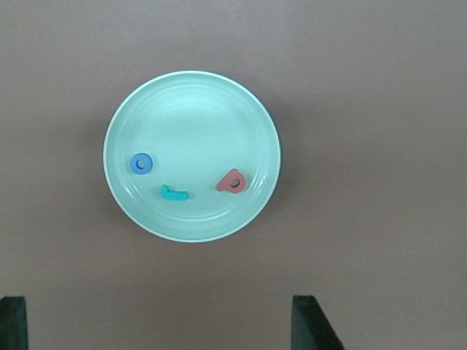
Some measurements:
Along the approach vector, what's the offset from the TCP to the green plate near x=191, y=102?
13.9 in
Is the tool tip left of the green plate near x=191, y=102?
yep
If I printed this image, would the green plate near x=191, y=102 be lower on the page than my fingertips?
nope
